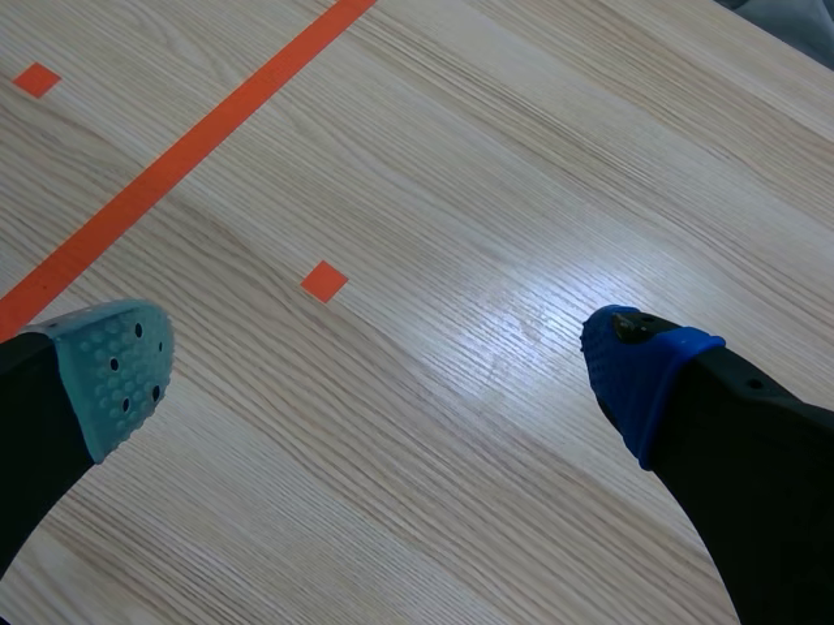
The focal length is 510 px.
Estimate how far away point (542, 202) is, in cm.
34.0
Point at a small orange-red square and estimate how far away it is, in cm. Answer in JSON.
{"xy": [326, 280], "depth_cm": 29.8}
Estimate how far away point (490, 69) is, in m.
0.369
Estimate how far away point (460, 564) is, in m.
0.261
